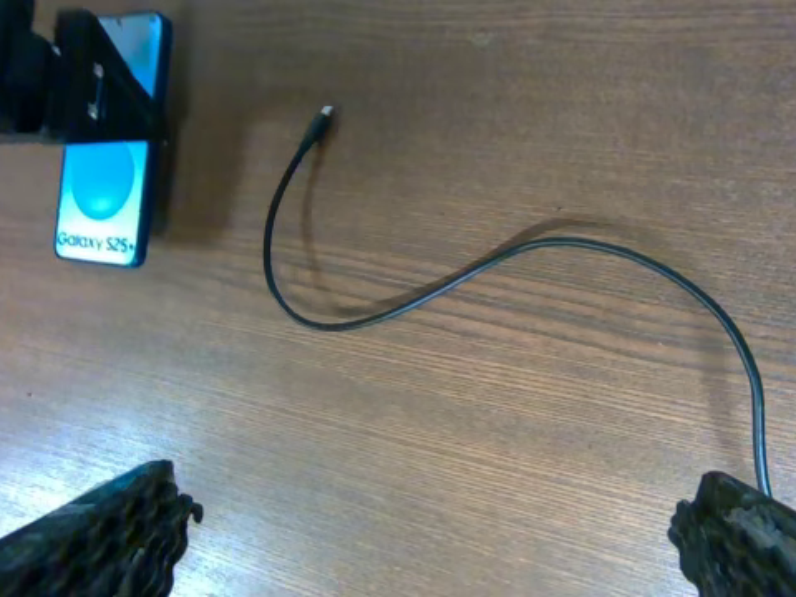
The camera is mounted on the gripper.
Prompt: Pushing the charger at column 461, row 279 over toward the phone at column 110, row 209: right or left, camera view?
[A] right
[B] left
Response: B

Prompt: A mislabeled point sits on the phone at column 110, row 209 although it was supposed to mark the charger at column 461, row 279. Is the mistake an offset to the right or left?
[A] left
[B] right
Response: A

